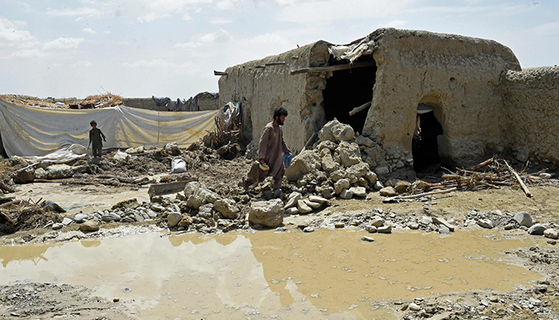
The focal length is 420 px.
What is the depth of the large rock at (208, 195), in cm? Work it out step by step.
Edge pixels: (199, 188), (216, 201)
Physical span ≈ 32.8 cm
Span in pixels = √((216 − 199)² + (201 − 188)²) = 21 px
Depth = focal length × physical span ÷ span in pixels = 420 × 32.8 ÷ 21 = 656.0 cm
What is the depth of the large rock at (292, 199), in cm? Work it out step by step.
Edge pixels: (298, 192), (285, 208)
Physical span ≈ 33.7 cm
Span in pixels = √((298 − 285)² + (208 − 192)²) = 21 px
Depth = focal length × physical span ÷ span in pixels = 420 × 33.7 ÷ 21 = 674.0 cm
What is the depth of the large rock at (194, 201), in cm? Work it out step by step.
Edge pixels: (186, 201), (205, 201)
Physical span ≈ 29.7 cm
Span in pixels = 205 − 186 = 19 px
Depth = focal length × physical span ÷ span in pixels = 420 × 29.7 ÷ 19 = 656.5 cm
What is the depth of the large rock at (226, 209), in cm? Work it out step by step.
Edge pixels: (214, 208), (239, 209)
Physical span ≈ 36.8 cm
Span in pixels = √((239 − 214)² + (209 − 208)²) = 25 px
Depth = focal length × physical span ÷ span in pixels = 420 × 36.8 ÷ 25 = 618.2 cm
